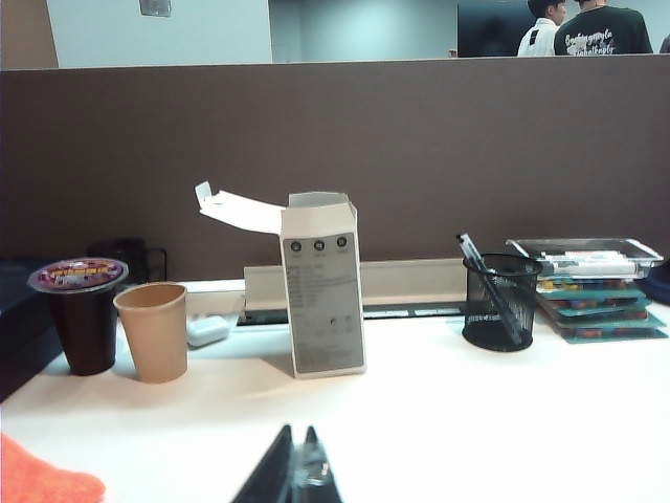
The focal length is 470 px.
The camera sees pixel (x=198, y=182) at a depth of 70.0cm.
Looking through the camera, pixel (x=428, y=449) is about 40.4cm away.
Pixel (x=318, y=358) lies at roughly 50.8cm from the camera.
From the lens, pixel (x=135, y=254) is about 70.3cm away.
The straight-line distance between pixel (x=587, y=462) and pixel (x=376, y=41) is 392.0cm.
